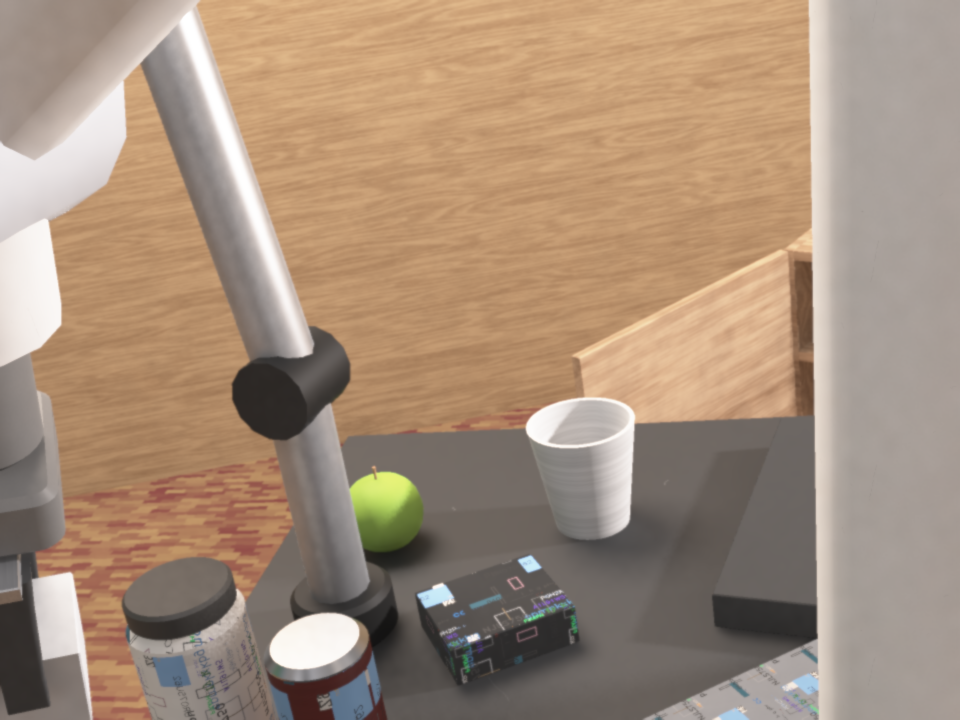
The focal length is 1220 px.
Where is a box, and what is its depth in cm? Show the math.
Position in the image: (496, 618)
Edge pixels: (431, 641), (562, 593)
Size in the image = √((562 - 431)² + (641 - 593)²) = 140 px
Actual size ≈ 9.1 cm
Depth = focal length × actual size / size in the image = 1220 × 9.1 / 140 = 79.3 cm
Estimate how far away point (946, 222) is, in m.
0.290
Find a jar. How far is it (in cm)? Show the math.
Position in the image: (195, 644)
Edge pixels: (135, 664), (252, 632)
Size in the image = √((252 - 135)² + (664 - 632)²) = 121 px
Actual size ≈ 6.2 cm
Depth = focal length × actual size / size in the image = 1220 × 6.2 / 121 = 62.5 cm
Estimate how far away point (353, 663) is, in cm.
59.4
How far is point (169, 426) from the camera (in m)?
3.001
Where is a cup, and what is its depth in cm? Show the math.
Position in the image: (586, 470)
Edge pixels: (580, 398), (580, 538)
Size in the image = 538 - 398 = 140 px
Actual size ≈ 10.6 cm
Depth = focal length × actual size / size in the image = 1220 × 10.6 / 140 = 92.4 cm
